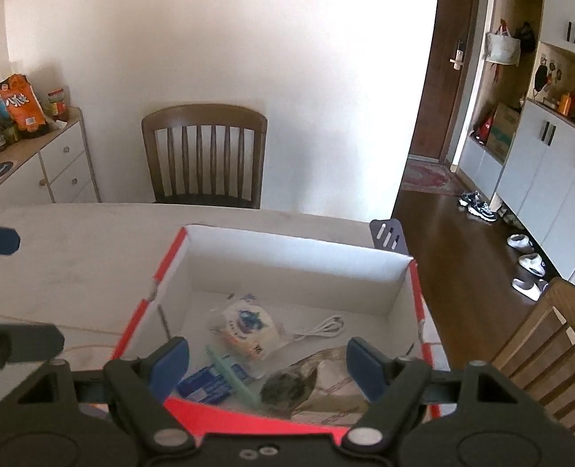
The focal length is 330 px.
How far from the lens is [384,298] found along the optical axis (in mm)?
401

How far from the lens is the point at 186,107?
3.434ft

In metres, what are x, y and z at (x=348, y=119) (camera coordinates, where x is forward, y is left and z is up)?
(1.132, -0.220, 0.413)

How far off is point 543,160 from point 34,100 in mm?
2570

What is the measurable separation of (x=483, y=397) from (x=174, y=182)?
1249 millimetres

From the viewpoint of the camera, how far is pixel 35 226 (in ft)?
1.72

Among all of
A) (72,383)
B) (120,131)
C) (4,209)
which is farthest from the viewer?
(120,131)

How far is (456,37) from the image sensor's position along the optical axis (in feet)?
7.01

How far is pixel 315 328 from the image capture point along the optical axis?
0.40 metres

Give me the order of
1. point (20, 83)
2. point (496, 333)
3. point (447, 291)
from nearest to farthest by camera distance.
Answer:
point (20, 83) → point (496, 333) → point (447, 291)

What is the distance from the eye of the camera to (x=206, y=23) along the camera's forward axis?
900mm

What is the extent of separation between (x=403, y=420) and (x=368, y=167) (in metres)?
1.26

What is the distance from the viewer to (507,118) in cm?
193.0

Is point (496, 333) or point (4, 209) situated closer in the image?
point (4, 209)

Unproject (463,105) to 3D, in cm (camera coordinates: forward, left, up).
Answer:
(241.8, -152.8, 114.0)

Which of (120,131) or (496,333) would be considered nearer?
(120,131)

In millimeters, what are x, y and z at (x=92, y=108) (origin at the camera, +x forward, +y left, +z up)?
(1035, 730, 500)

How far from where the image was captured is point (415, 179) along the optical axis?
2491mm

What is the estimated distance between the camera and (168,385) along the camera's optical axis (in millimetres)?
100

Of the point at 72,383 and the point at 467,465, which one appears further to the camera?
the point at 72,383

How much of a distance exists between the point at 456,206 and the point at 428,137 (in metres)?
0.81

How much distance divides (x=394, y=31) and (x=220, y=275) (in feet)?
3.30

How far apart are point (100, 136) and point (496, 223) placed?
254.1 cm
